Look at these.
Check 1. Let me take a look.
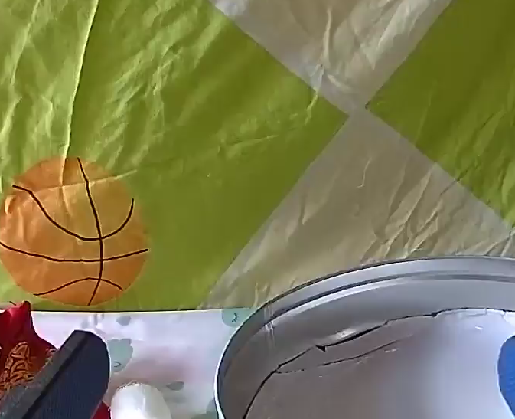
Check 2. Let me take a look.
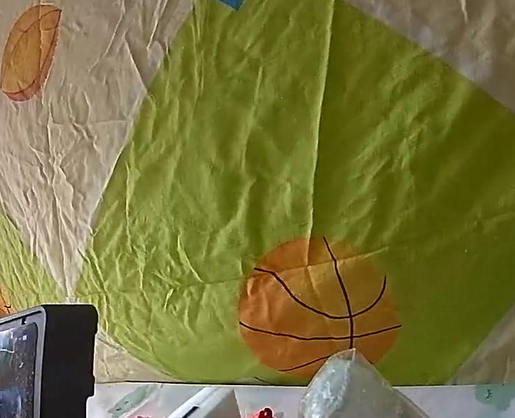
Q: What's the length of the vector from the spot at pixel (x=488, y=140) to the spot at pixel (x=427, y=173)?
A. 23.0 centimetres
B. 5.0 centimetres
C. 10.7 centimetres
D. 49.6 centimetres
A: B
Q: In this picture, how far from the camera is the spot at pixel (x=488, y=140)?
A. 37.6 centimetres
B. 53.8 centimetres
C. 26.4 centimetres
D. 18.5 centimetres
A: C
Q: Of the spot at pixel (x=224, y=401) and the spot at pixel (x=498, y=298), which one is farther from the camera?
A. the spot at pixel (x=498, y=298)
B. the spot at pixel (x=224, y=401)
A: A
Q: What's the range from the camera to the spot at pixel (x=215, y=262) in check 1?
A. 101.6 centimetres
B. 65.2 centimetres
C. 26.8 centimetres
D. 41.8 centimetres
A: D
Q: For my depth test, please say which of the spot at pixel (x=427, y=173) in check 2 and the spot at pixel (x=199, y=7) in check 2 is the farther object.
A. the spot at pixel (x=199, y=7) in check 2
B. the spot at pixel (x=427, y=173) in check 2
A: A
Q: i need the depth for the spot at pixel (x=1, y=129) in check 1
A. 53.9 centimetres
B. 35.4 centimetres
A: B
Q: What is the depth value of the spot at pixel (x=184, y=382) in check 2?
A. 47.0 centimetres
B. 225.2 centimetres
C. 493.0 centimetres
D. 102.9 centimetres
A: A
